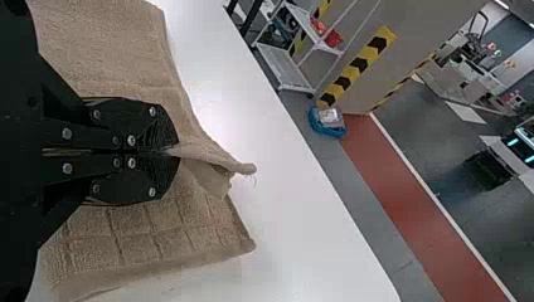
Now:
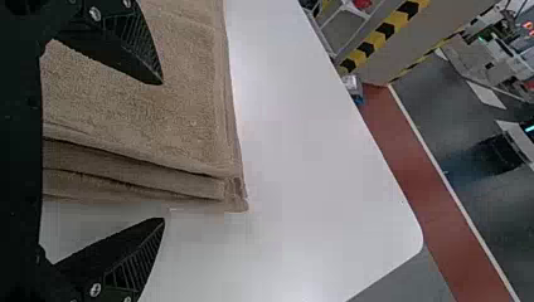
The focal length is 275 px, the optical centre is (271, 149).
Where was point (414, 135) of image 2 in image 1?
[401, 160]
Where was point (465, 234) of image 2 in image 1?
[466, 258]
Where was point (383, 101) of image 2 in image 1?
[366, 130]
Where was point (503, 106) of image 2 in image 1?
[483, 121]
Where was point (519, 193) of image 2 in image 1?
[513, 207]
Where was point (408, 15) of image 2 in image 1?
[378, 50]
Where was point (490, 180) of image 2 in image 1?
[482, 197]
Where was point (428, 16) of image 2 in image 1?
[398, 48]
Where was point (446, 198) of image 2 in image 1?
[441, 221]
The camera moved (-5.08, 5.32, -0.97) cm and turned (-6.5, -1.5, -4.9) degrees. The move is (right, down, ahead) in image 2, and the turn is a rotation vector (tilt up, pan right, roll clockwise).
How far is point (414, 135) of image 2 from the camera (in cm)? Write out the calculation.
In image 1: (401, 160)
Lens distortion: small
Corrected for the turn = (401, 160) rotated by (6.5, 1.5, 4.9) degrees = (410, 140)
Parallax in y = 140 - 135 = 5 px, too small to triangulate
Depth by eye ~ 262.5 cm
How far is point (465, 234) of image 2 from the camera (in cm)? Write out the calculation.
In image 1: (466, 258)
Lens distortion: small
Corrected for the turn = (466, 258) rotated by (6.5, 1.5, 4.9) degrees = (460, 241)
Parallax in y = 241 - 234 = 7 px, too small to triangulate
Depth by eye ~ 216.8 cm
